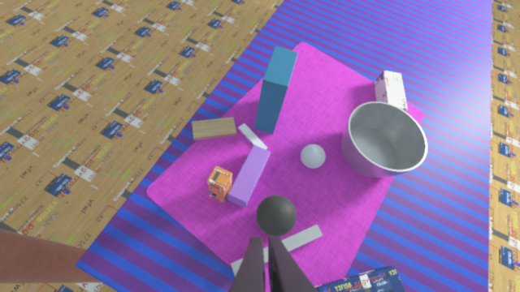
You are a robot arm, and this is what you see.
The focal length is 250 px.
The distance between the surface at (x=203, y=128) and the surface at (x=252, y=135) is 3.3 inches.
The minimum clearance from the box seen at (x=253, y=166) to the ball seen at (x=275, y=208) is 0.7 inches.
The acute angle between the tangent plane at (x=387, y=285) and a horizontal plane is 0 deg.
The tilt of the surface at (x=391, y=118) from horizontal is 80 deg.
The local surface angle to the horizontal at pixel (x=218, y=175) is 0 deg.
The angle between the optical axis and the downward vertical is 29 deg.
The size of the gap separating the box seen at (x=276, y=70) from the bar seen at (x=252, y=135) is 0.3 inches.
